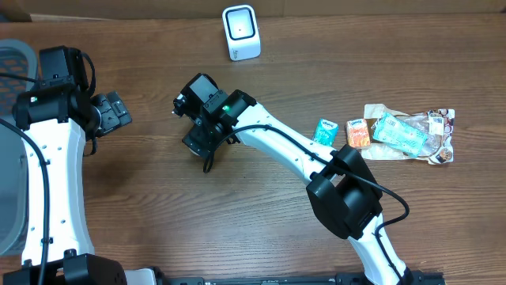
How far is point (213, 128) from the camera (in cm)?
64.3
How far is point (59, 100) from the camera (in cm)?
46.9
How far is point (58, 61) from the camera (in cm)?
53.1
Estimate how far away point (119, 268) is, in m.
0.47
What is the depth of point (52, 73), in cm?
53.0
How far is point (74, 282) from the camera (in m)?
0.38
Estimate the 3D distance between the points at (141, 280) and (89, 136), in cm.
27.0
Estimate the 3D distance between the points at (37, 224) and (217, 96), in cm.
36.9
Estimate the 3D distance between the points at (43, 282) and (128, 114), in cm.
33.5
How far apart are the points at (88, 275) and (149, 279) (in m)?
0.30
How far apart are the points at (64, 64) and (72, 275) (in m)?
0.31
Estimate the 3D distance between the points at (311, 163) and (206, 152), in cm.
34.7
